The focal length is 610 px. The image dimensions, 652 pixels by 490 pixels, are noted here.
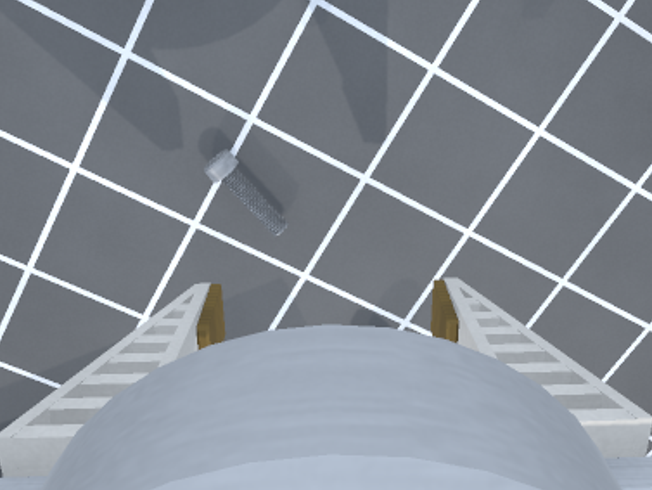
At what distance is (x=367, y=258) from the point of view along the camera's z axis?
0.165 metres

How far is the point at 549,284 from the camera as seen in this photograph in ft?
0.557

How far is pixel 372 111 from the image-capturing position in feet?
0.479

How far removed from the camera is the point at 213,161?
0.489 feet

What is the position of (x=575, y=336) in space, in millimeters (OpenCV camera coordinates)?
(72, 26, 178)

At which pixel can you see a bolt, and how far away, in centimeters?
(244,191), 14.9 centimeters

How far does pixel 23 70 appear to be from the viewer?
14.0cm

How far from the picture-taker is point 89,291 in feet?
0.549

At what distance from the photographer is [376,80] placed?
0.468ft

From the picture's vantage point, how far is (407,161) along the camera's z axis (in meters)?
0.152
